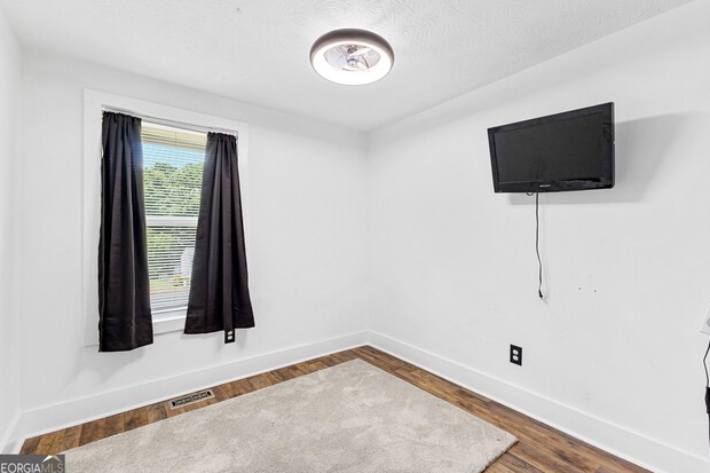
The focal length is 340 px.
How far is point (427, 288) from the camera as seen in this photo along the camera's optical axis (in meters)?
3.07

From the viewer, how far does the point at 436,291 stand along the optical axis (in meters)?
2.98

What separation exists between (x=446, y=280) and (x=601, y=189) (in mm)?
1325

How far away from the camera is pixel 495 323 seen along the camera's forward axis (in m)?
2.53

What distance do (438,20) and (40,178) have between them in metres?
2.52

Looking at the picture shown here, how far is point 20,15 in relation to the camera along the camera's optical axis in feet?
5.72

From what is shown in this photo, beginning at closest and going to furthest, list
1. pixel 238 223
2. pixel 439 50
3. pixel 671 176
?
pixel 671 176, pixel 439 50, pixel 238 223

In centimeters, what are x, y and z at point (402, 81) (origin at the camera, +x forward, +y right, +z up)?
(247, 35, 114)

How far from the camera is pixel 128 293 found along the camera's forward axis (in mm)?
2284

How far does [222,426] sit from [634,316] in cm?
251

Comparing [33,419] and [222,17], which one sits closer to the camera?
[222,17]

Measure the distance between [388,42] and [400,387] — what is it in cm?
243

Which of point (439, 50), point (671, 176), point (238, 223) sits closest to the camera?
point (671, 176)

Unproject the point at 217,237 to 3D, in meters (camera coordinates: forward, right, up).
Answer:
(2.68, -1.09, -0.01)

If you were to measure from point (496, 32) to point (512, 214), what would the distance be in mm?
1170

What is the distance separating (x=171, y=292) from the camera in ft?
8.68

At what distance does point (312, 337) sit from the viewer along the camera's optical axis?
333 cm

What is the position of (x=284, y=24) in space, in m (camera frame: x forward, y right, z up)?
(1.80, -0.38, 1.13)

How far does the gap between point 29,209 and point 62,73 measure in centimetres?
88

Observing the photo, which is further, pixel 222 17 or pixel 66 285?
pixel 66 285

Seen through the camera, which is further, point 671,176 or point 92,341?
point 92,341

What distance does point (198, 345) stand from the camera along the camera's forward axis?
8.80ft

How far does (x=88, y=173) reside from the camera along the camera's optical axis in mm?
2220
